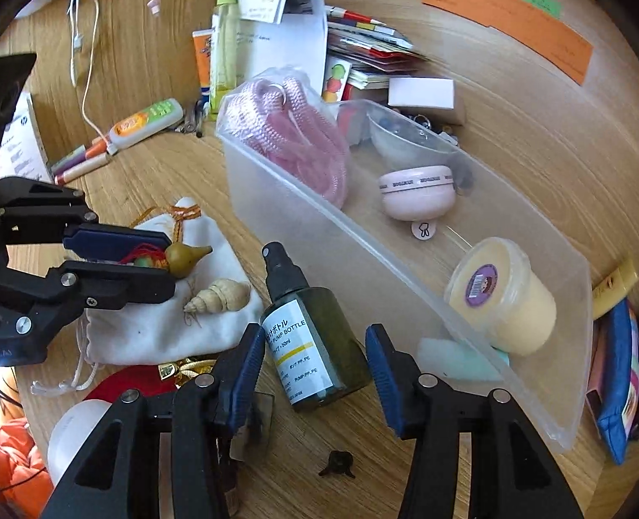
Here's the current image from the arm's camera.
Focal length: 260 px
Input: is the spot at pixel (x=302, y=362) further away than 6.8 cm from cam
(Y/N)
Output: Y
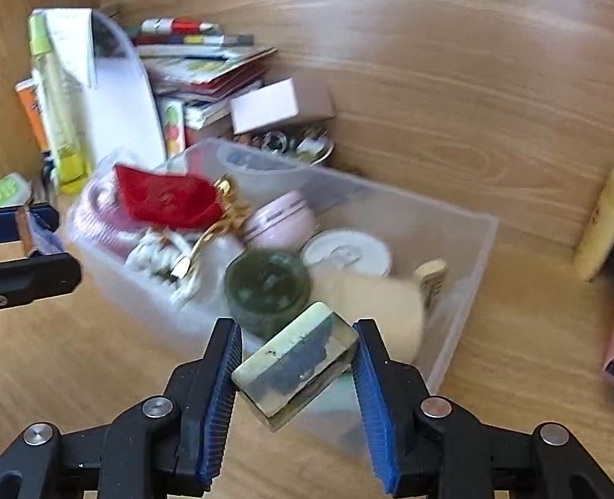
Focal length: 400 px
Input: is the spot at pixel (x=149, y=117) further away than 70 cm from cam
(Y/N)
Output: N
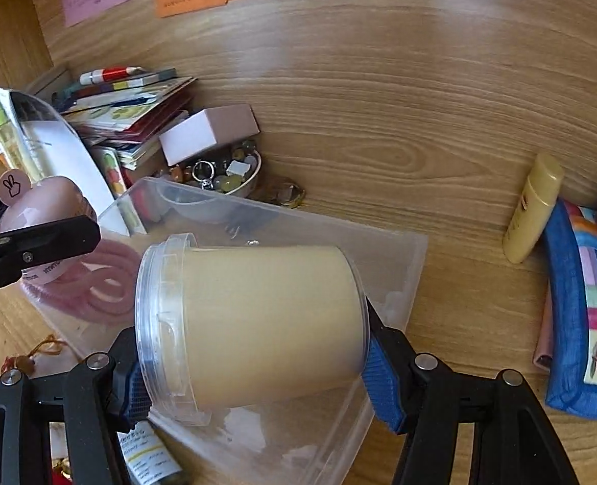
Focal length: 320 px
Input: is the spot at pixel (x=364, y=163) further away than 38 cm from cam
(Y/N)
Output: N
